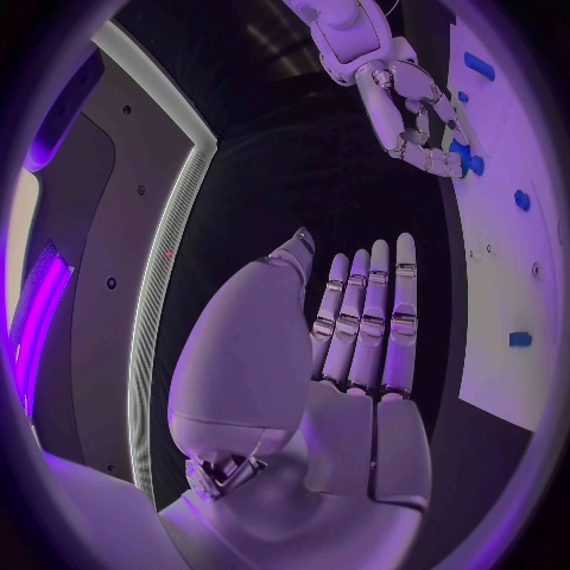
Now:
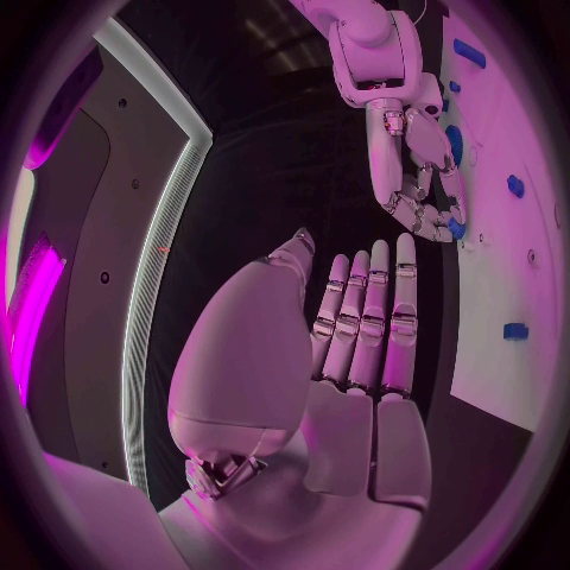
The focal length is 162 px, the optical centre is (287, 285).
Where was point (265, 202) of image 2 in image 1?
[271, 207]
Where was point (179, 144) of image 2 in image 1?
[184, 150]
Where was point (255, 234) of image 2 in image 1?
[262, 240]
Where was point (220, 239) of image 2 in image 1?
[227, 244]
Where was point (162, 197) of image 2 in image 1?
[167, 203]
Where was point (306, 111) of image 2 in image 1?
[311, 115]
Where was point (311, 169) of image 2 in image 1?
[317, 173]
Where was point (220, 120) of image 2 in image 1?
[224, 126]
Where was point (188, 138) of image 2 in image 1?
[192, 144]
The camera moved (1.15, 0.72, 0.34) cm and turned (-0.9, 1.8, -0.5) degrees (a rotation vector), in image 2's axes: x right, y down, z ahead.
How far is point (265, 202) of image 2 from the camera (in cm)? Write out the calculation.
In image 1: (271, 207)
Lens distortion: too large to triangulate
Estimated depth: about 84.0 cm
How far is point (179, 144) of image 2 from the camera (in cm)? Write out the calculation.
In image 1: (184, 150)
Lens distortion: too large to triangulate
Estimated depth: about 109.0 cm
